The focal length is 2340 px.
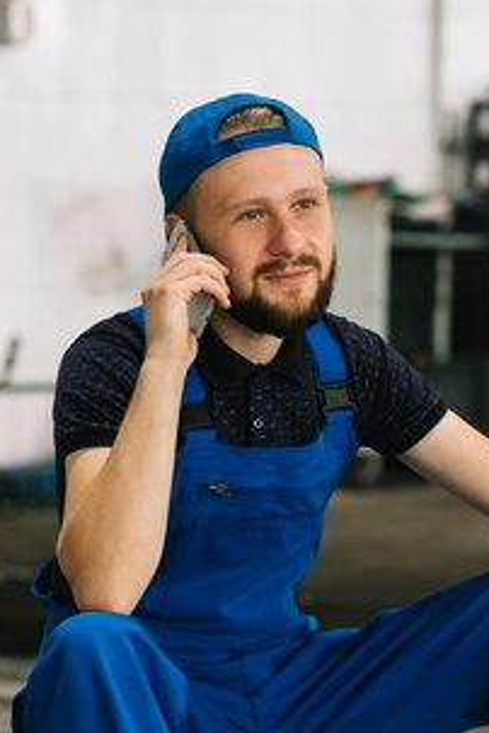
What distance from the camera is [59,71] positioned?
362 inches

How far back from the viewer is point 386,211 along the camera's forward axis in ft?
30.7

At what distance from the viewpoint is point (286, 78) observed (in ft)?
32.4

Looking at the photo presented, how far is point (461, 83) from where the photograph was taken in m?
10.5

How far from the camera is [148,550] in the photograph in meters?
2.36

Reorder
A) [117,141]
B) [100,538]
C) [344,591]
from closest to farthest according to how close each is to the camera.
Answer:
[100,538] → [344,591] → [117,141]

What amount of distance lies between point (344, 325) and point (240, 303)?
21 cm

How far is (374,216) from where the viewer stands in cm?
930

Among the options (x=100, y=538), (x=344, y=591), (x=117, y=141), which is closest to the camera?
(x=100, y=538)

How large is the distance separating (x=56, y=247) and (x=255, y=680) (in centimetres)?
668

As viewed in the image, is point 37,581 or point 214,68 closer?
point 37,581

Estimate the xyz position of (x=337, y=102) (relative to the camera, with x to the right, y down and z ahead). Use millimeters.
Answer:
(401, -1132, 10103)

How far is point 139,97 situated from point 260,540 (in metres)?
6.98

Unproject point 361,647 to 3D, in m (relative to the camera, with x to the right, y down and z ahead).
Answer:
(0.13, 0.31, 2.57)

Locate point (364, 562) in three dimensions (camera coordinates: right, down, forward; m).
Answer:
(0.35, 0.58, 6.92)

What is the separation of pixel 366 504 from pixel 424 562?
5.63 ft

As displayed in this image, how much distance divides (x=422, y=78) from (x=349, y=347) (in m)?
7.88

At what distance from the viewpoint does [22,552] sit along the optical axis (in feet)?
23.5

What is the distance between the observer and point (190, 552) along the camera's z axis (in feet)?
8.25

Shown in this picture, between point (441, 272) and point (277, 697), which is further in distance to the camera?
point (441, 272)

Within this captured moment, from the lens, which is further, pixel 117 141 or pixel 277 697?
pixel 117 141

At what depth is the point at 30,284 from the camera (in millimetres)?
9063

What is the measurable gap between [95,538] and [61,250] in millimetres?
6825
